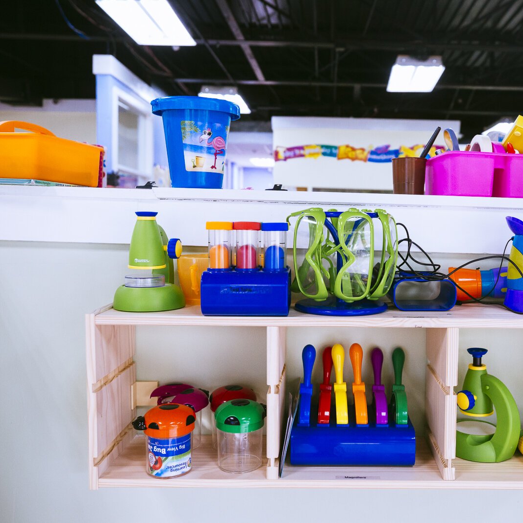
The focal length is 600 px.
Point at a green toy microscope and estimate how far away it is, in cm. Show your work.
Pixel: (484, 406)
Edge pixels: (478, 348), (493, 462)
Size in pixels = sqrt((493 - 478)^2 + (462 - 348)^2) = 115 px
True size ≈ 22.2 cm
Distance = focal length * true size / size in pixels = 600 * 22.2 / 115 = 115.8 cm
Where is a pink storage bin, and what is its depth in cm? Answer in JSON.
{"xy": [488, 174], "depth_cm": 120.4}
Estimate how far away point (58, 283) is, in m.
1.273
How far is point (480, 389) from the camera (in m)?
1.174
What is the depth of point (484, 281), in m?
1.175
